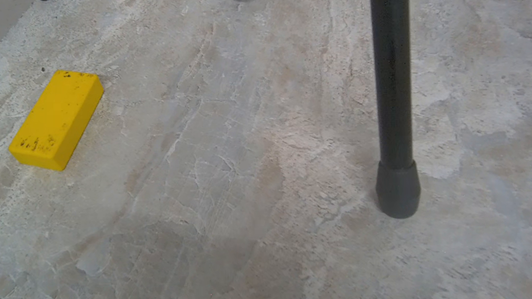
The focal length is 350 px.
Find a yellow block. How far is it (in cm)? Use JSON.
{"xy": [44, 144], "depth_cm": 19.8}
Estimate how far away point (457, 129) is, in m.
0.194
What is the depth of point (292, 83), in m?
0.224
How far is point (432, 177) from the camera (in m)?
0.180
